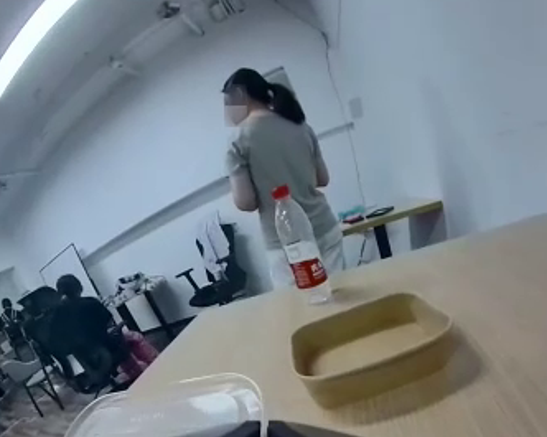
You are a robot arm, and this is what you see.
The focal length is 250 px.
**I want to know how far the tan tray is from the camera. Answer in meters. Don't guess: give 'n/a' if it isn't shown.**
Roughly 0.25 m

